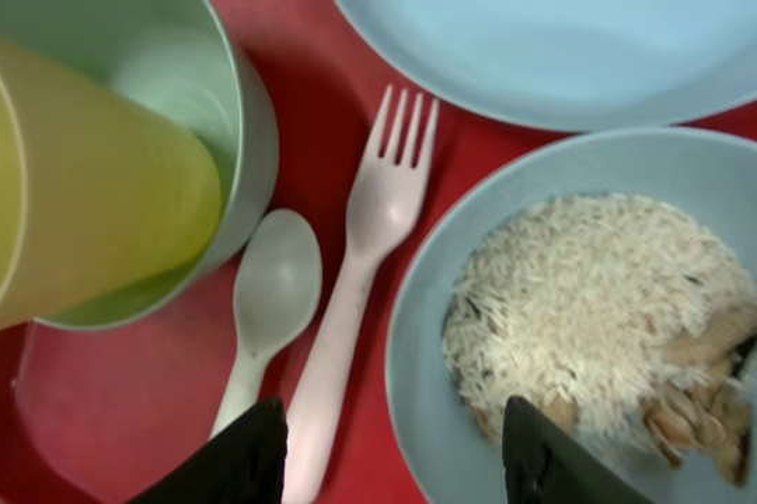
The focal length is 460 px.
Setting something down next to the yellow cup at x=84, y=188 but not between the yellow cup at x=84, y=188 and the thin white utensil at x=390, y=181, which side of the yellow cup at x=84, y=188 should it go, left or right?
left
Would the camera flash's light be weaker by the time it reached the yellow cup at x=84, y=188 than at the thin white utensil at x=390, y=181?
no
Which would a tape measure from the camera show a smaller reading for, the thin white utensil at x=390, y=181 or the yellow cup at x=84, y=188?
the yellow cup
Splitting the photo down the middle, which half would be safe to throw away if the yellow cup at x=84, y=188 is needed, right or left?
right
